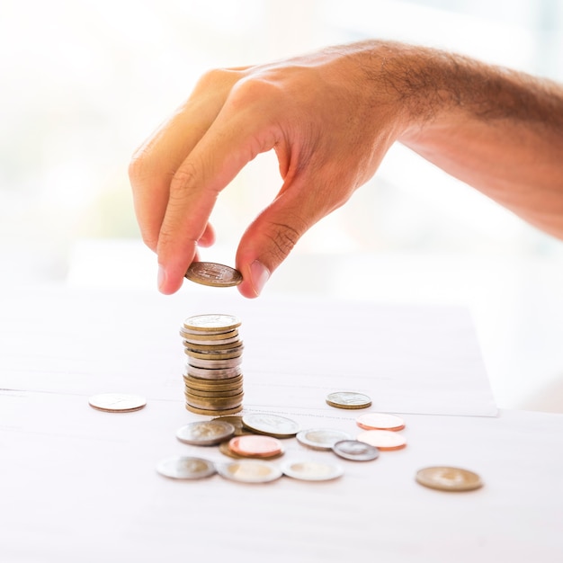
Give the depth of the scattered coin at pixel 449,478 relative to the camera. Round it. Depth: 44 cm.
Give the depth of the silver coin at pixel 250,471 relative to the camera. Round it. Depth: 44 cm.
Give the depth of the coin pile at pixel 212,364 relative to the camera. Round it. Depth: 50 cm.
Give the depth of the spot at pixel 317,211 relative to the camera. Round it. Depth: 54 cm.
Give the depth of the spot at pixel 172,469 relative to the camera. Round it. Depth: 44 cm.
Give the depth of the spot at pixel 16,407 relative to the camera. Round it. Depth: 50 cm.
